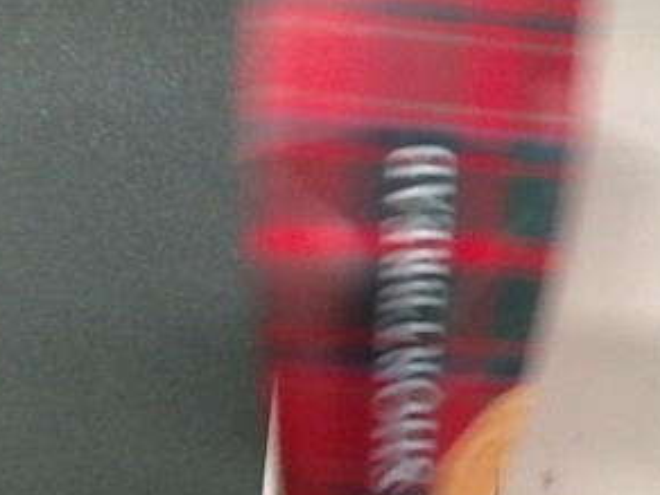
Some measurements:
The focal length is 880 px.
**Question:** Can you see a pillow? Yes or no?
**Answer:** No

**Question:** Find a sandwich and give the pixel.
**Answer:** Not in frame

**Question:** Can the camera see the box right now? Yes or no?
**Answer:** Yes

